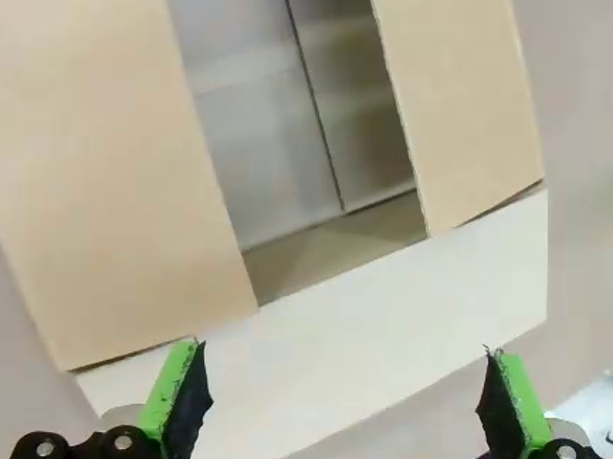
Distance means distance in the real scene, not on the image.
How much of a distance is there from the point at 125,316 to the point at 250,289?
74 mm

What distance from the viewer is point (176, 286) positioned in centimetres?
28.3

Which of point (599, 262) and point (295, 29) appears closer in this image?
point (295, 29)

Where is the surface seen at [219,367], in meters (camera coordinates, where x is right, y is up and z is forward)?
(-0.053, -0.084, 0.302)

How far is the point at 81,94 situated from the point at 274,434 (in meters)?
0.242

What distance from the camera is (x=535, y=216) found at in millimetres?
356

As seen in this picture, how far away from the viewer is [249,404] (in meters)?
0.314

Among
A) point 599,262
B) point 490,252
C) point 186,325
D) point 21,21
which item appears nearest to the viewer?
point 21,21

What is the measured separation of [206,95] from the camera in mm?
368

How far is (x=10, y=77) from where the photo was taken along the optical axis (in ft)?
0.754

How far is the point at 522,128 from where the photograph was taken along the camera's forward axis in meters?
0.334

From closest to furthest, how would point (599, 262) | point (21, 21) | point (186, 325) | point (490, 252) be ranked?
point (21, 21)
point (186, 325)
point (490, 252)
point (599, 262)

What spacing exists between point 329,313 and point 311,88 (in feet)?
0.577

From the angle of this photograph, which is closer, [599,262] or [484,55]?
[484,55]

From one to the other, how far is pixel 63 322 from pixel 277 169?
200 millimetres

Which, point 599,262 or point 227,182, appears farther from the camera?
point 599,262

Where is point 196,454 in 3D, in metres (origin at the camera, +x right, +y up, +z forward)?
(-0.073, -0.147, 0.311)

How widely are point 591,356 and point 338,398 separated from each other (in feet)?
1.369

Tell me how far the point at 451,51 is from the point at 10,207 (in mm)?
269

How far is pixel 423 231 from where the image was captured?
34.2 cm

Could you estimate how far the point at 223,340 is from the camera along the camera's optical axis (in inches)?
11.78

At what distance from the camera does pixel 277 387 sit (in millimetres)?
318

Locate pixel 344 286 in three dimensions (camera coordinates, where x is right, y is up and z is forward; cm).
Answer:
(2.3, -3.5, 31.6)
